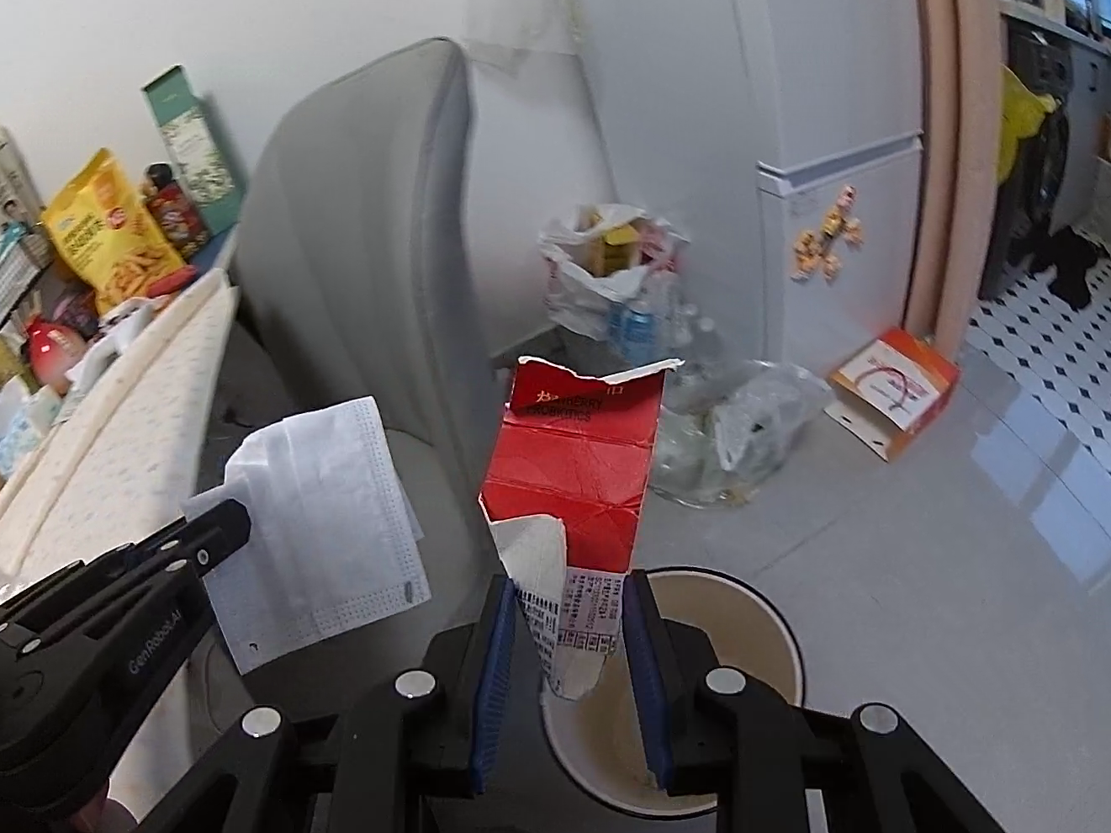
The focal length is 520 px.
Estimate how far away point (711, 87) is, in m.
0.621
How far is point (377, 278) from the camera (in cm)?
51.3
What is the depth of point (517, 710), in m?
0.833
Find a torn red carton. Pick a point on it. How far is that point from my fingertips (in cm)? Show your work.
Where the fingertips would meet: pixel (568, 596), depth ≈ 12.9 cm
Torn red carton: pixel (571, 458), depth ≈ 14.5 cm
Ahead = object depth - fingertip depth = 14.5 - 12.9 = 1.6 cm
Right of the fingertips ≈ 0.1 cm
Down from the fingertips ≈ -3.5 cm
Distance = sqrt(ahead^2 + right^2 + down^2) = sqrt(1.6^2 + 0.1^2 + (-3.5)^2) = 3.8 cm
